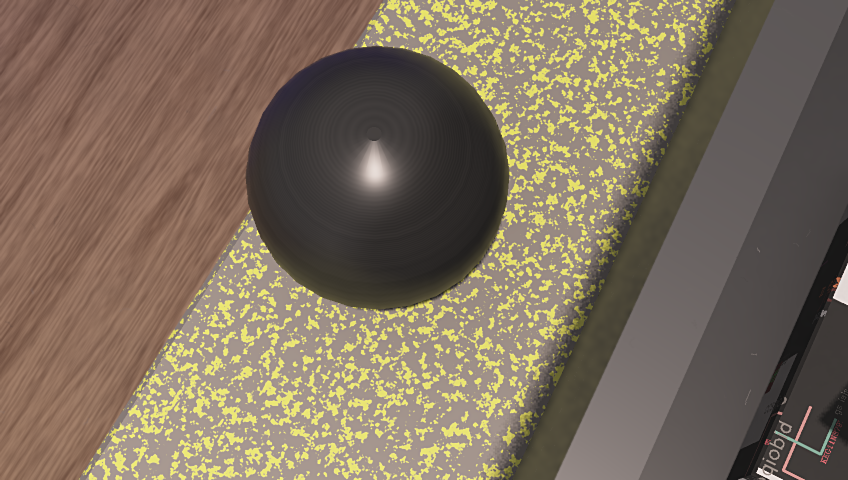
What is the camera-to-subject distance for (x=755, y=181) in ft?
0.53

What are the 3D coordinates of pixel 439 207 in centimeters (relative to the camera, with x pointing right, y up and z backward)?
(0.3, 0.7, -28.1)

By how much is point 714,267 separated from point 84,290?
1.15 m

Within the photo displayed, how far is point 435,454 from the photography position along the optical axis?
0.32 meters

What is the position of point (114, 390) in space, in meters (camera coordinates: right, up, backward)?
(-0.284, -0.138, -1.226)

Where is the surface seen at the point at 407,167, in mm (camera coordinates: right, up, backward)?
(-3, 15, -278)

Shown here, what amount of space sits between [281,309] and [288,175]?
56 mm

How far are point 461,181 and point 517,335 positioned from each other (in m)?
0.06

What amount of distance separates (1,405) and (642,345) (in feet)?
3.78

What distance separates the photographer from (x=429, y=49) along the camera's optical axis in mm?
348

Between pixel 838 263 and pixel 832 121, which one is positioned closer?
pixel 838 263

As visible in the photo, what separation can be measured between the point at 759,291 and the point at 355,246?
0.356 feet

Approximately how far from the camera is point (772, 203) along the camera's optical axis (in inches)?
13.17

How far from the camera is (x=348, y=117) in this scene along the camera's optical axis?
28.0 cm

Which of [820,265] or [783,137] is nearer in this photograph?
[783,137]

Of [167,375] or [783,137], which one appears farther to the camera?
[167,375]

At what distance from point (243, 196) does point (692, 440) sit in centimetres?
98.9

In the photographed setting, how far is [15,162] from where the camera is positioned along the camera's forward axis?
1.28 metres

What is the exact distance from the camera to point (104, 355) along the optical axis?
1.24 meters

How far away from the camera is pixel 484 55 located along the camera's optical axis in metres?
0.35

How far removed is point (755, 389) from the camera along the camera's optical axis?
32.2 cm

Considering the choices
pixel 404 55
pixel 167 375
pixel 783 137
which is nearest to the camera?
pixel 783 137

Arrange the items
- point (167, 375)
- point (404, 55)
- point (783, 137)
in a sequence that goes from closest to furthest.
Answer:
point (783, 137), point (404, 55), point (167, 375)
